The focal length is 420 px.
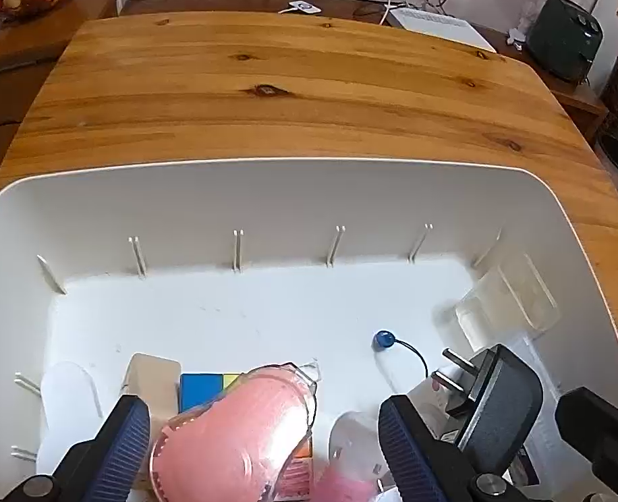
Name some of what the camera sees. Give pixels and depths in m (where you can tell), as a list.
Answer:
- clear shell [233, 465]
- wooden table [293, 81]: 0.389 m
- white bin [3, 222]: 0.162 m
- colourful cube [209, 388]: 0.158 m

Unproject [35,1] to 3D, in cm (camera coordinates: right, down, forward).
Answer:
(-66.1, -66.9, 74.7)

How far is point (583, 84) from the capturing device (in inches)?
52.71

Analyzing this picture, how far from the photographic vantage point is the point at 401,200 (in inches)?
9.19

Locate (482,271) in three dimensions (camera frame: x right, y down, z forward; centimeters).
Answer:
(12.7, 1.2, 28.5)

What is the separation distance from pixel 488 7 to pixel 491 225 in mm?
1521

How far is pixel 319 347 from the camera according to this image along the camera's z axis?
235mm

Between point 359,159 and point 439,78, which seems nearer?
point 359,159

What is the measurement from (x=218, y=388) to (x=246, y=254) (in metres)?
0.103

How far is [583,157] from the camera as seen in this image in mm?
431

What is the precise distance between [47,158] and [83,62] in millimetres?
161

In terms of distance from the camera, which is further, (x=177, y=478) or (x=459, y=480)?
(x=177, y=478)

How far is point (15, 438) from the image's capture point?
145mm

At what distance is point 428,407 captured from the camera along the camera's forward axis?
186 mm

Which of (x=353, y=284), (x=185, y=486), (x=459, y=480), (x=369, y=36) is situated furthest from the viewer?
(x=369, y=36)

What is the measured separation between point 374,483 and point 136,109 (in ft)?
1.120

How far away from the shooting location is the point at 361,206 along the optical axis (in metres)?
0.231

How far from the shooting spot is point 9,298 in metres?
0.165
